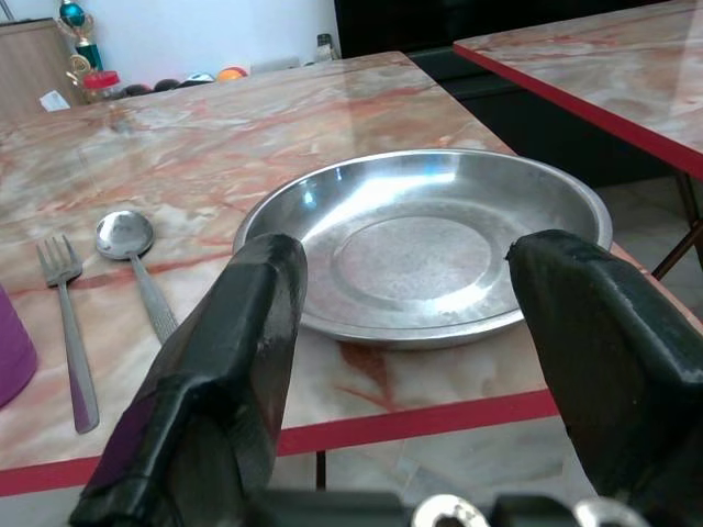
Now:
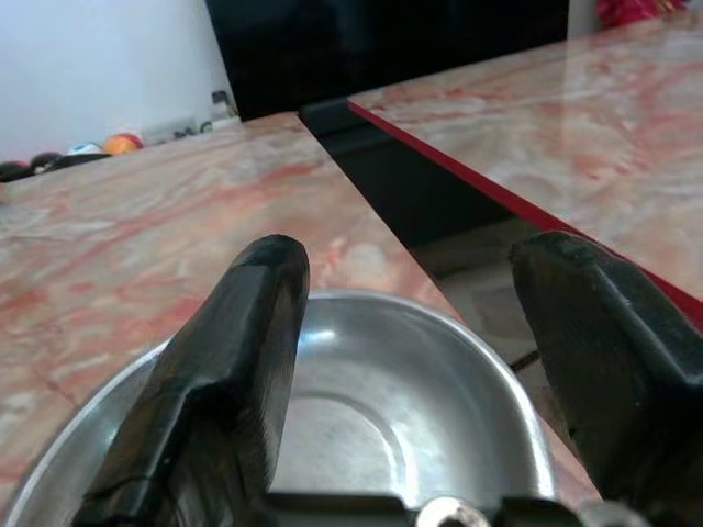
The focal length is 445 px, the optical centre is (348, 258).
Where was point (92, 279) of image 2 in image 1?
[241, 152]
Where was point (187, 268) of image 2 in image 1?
[318, 148]
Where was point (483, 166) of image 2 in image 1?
[582, 92]
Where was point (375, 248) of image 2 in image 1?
[478, 142]
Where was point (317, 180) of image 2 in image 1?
[426, 99]
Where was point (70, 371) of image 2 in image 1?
[239, 198]
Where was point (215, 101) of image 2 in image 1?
[320, 44]
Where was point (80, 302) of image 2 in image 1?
[235, 164]
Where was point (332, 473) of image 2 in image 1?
[445, 252]
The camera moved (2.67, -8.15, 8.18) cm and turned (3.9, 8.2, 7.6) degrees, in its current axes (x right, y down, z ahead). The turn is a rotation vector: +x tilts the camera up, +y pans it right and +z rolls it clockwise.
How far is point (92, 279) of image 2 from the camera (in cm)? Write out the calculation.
Same point in image 1: (241, 152)
Lens distortion: small
With the camera's turn undone = (241, 152) rotated by (-3.9, -8.2, -7.6) degrees = (161, 199)
Disparity in y = 199 - 279 = -80 px
Pixels from centre = 199 - 258 = -59 px
Depth = (focal length * move down - pixels from centre * move ahead) / disparity = (445 * (-8.15) - (-59) * 8.18) / (-80) = (-3626.75 - (-482.62)) / (-80) = -3144.13 / (-80) = 39.3 cm
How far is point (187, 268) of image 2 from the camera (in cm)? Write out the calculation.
Same point in image 1: (318, 148)
Lens distortion: small
With the camera's turn undone = (318, 148) rotated by (-3.9, -8.2, -7.6) degrees = (241, 187)
Disparity in y = 187 - 268 = -81 px
Pixels from centre = 187 - 258 = -71 px
Depth = (focal length * move down - pixels from centre * move ahead) / disparity = (445 * (-8.15) - (-71) * 8.18) / (-81) = (-3626.75 - (-580.78)) / (-81) = -3045.97 / (-81) = 37.6 cm
